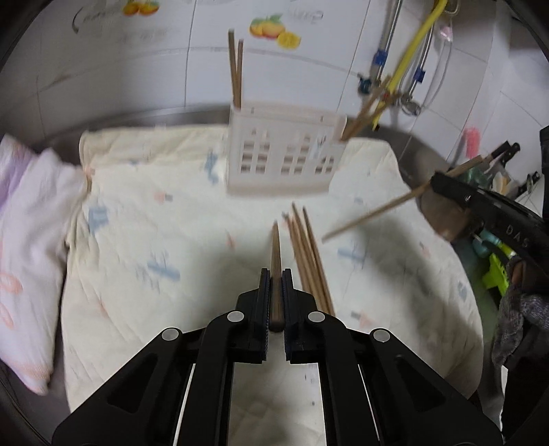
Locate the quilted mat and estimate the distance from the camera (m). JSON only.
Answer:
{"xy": [154, 239], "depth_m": 0.249}

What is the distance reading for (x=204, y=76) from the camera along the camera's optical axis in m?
0.292

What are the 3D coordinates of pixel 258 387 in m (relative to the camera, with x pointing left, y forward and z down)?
(0.018, 0.159, 0.162)

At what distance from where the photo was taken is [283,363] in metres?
0.182

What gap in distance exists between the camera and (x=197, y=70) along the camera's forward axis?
0.278m

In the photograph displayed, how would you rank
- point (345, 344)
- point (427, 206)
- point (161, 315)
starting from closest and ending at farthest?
point (345, 344) → point (161, 315) → point (427, 206)

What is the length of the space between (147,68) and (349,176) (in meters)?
0.474

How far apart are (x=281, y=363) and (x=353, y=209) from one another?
0.291m

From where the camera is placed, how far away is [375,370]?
0.050 metres

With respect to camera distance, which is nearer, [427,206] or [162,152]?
[162,152]

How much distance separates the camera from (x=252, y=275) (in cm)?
24.8

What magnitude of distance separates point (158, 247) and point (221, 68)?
0.313 meters

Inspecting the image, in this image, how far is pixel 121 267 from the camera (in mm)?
210

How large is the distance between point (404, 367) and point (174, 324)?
0.701 feet

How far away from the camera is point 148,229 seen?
10.13 inches

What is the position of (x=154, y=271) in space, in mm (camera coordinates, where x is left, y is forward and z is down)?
(147, 221, 61)

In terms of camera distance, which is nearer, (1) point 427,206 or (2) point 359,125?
(2) point 359,125

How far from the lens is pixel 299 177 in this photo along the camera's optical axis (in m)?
0.342
